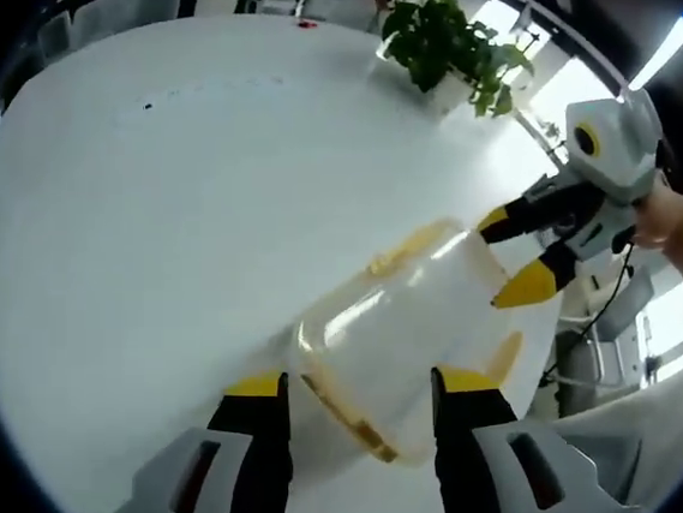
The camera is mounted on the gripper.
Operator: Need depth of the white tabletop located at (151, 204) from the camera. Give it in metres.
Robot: 0.178
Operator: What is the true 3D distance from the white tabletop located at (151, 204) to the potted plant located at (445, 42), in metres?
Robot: 0.550
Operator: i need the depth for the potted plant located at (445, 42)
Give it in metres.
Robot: 0.338
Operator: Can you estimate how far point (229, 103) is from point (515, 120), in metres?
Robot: 1.652
